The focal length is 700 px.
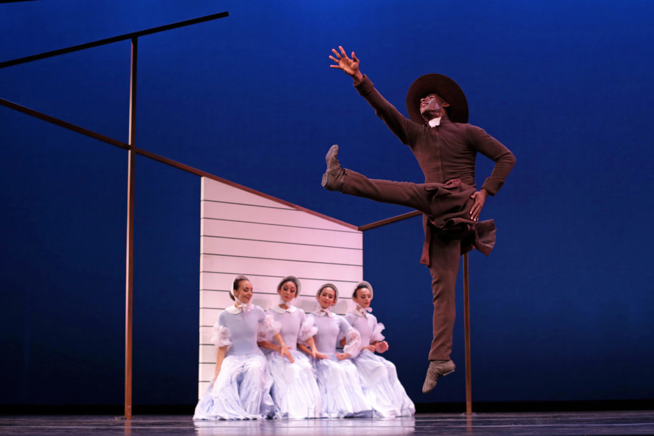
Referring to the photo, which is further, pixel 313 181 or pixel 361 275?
pixel 313 181

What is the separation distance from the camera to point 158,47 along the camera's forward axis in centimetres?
783

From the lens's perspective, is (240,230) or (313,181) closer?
(240,230)

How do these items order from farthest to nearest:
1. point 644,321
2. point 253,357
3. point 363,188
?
point 644,321 > point 253,357 > point 363,188

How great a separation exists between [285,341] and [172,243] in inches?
84.4

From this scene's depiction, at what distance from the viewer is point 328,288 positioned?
5.90 m

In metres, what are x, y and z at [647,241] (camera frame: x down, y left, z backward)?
(0.24, -3.28, -7.20)

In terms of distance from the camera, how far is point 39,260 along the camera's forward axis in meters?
6.86

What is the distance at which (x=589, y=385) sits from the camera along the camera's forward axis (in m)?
7.16

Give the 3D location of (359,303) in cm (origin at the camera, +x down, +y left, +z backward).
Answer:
(75, -28, -613)

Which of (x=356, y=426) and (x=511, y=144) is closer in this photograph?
(x=356, y=426)

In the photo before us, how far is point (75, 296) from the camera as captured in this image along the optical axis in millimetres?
6938

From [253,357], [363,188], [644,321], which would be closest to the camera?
[363,188]

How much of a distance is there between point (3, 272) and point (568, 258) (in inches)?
221

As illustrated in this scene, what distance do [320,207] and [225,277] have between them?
2.62m

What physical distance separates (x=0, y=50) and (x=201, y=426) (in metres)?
5.57

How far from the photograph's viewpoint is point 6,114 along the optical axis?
7.14m

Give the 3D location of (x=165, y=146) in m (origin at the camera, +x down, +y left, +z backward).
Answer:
(-0.78, 1.76, -7.63)

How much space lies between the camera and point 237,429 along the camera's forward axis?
299cm

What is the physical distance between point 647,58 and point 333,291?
448cm

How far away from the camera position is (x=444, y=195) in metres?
3.07

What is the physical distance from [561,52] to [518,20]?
61 centimetres

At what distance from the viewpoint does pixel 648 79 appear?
7.58 m
